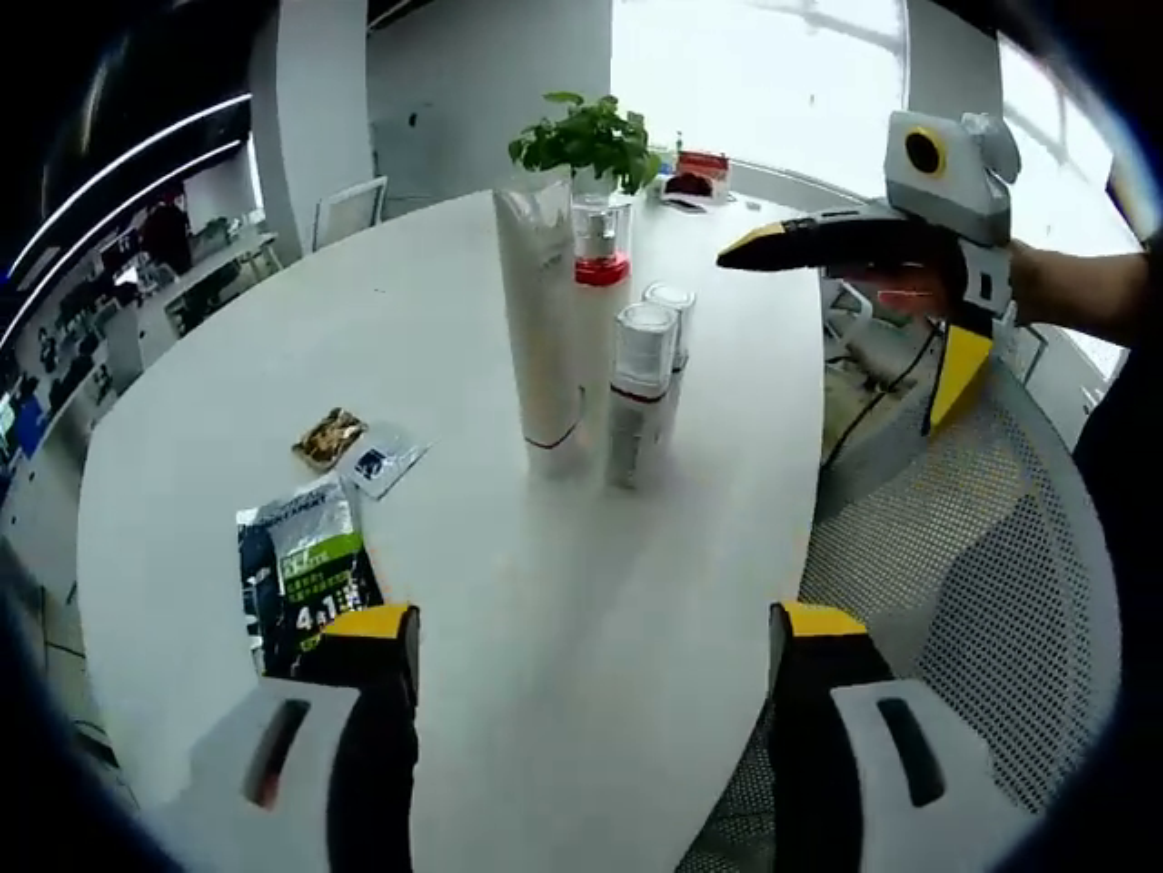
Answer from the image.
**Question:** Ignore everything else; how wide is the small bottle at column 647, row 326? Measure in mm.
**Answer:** 28 mm.

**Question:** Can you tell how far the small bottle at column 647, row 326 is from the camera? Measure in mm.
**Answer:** 173 mm.

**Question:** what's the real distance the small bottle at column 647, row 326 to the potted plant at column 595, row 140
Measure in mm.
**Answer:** 848 mm.

